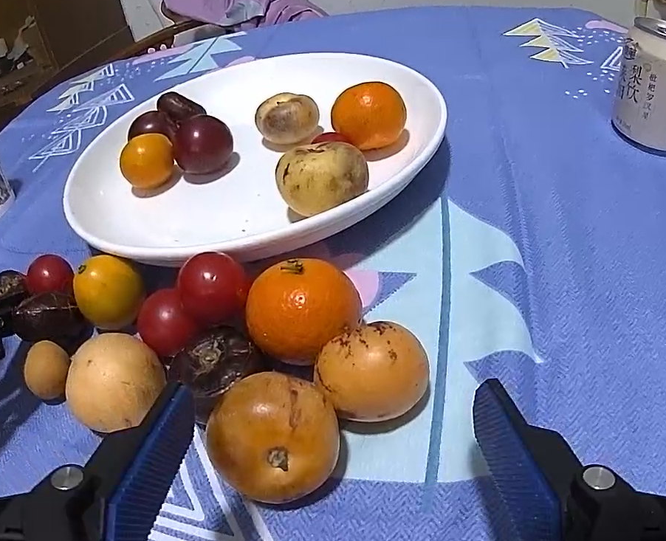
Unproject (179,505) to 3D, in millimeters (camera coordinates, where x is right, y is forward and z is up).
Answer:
(-58, 149, -89)

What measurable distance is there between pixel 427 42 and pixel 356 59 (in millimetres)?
148

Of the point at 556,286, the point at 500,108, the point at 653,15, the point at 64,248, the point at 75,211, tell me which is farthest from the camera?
the point at 653,15

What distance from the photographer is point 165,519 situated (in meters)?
0.145

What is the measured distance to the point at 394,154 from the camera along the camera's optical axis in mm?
272

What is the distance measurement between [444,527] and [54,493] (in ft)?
0.384

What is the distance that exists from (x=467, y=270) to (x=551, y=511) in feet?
0.500

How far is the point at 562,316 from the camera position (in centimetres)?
18.1

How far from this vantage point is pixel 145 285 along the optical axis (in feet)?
0.773

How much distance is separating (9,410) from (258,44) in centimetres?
47.6

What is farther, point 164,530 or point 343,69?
point 343,69

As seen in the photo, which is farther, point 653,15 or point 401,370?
point 653,15

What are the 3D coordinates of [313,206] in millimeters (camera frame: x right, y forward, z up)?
(-9, 213, 30)

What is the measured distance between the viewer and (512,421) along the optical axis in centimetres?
9.3

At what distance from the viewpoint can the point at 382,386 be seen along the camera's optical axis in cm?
14.5

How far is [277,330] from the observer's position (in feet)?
0.543

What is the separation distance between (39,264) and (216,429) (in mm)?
168

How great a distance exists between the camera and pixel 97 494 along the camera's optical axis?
0.227 ft

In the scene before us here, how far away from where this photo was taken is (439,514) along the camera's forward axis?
0.134m

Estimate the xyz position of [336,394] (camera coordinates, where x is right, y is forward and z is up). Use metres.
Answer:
(0.001, 0.148, -0.041)

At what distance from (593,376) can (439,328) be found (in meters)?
0.070

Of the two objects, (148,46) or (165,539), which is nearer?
(165,539)

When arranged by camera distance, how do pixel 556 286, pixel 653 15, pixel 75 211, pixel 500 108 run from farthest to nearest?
pixel 653 15
pixel 500 108
pixel 75 211
pixel 556 286
